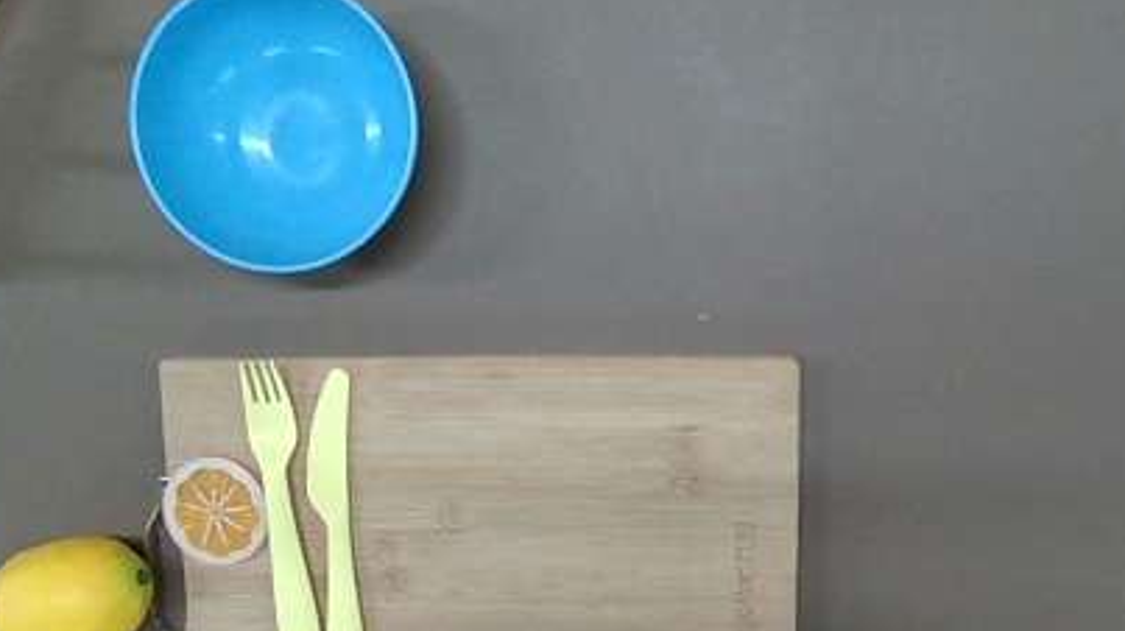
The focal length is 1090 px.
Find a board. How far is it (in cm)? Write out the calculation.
Pixel: (548, 604)
Opposite edges: (182, 579), (796, 579)
Span in the image = 796 - 182 = 614 px
Actual span: about 32.3 cm
Depth = focal length * actual span / span in the image = 1090 * 32.3 / 614 = 57.3 cm
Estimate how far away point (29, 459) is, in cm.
57.8
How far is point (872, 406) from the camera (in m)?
0.554
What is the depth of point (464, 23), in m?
0.532
